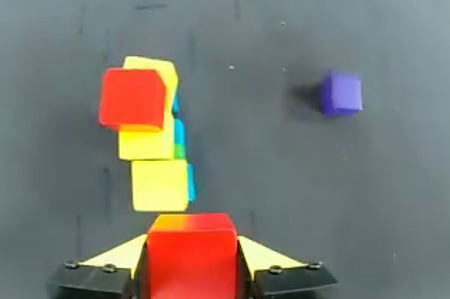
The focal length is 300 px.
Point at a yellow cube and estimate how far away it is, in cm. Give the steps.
Position in the image: (157, 181)
Edge pixels: (133, 187), (188, 185)
Size in pixels = √((188 - 133)² + (187 - 185)²) = 55 px
Actual size ≈ 3.3 cm
Depth = focal length × actual size / size in pixels = 300 × 3.3 / 55 = 18.0 cm
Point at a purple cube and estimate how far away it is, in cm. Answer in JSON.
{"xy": [342, 92], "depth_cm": 23.0}
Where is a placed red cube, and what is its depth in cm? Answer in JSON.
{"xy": [192, 248], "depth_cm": 9.6}
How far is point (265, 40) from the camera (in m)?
0.272
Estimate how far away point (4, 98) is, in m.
0.282
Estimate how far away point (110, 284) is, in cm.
6.9
